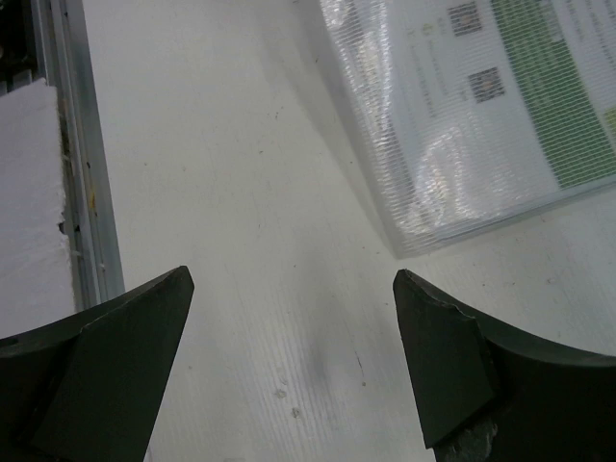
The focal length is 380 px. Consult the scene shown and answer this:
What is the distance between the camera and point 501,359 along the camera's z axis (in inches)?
2.73

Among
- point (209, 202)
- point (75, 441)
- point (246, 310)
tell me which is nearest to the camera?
point (75, 441)

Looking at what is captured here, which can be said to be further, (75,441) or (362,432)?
(362,432)

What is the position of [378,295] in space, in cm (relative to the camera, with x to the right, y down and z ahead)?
(4.7, 3.9, 25.0)

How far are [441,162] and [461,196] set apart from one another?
2.9cm

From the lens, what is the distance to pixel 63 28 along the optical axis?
0.41 metres

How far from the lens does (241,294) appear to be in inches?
10.65

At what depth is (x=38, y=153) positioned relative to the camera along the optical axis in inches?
13.52

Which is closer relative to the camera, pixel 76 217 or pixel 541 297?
pixel 541 297

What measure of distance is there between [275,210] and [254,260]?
4.0 centimetres

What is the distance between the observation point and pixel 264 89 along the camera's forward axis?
0.31m

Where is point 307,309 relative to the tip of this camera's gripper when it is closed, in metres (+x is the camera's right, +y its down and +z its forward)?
(0.006, 0.033, 0.108)

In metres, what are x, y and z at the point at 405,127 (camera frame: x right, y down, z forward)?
(0.071, -0.080, 0.276)

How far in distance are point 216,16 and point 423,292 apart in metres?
0.34

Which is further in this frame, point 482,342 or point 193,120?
point 193,120

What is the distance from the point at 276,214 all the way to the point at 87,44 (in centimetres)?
29.6

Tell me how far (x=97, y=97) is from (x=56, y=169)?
7.7cm

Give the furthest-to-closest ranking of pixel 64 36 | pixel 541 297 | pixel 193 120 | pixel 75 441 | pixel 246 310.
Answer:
pixel 64 36, pixel 193 120, pixel 246 310, pixel 541 297, pixel 75 441

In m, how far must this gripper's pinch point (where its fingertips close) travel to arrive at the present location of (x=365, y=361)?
0.12

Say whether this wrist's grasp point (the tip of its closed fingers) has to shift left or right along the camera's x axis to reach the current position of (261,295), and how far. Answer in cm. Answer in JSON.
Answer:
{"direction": "left", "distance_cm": 2.7}

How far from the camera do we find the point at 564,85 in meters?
0.26

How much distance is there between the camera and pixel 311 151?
287mm

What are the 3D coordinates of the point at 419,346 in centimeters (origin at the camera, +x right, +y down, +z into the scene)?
(3.5, 3.5, 11.9)

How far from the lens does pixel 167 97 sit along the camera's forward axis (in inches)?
13.00

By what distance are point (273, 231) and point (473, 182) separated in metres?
0.14

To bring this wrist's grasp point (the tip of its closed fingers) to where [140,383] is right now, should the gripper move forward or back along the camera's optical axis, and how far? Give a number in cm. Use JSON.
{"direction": "back", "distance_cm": 4.3}

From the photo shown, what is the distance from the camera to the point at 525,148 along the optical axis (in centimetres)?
25.4
